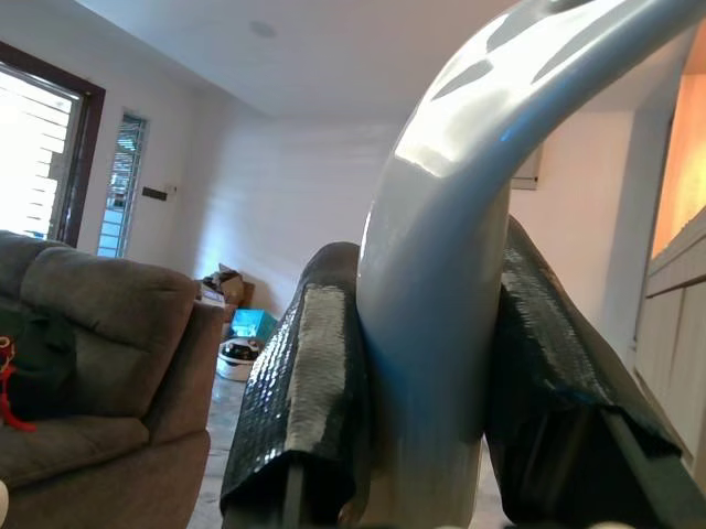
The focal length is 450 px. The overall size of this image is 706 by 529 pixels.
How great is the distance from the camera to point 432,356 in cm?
6.3

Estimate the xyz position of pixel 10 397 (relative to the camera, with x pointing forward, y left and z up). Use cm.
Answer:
(86.0, 66.5, -27.2)

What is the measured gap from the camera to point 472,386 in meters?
0.066

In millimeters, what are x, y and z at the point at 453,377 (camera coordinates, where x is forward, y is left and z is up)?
(64, -14, -17)

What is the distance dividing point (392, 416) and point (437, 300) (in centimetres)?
2.1

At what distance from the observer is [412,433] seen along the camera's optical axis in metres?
0.068

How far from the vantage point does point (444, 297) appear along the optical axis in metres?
0.059

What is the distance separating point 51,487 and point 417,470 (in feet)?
3.267

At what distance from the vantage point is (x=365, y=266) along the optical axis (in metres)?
0.073

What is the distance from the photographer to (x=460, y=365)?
6.3 centimetres

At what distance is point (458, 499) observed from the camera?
7.7 cm

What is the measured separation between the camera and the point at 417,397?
0.065 m

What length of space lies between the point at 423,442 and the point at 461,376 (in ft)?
0.045

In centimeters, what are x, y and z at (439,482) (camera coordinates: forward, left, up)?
(7.4, -1.4, -3.8)

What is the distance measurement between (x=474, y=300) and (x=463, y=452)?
0.033 meters

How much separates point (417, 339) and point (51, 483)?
1.006 m

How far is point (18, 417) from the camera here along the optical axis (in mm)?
874
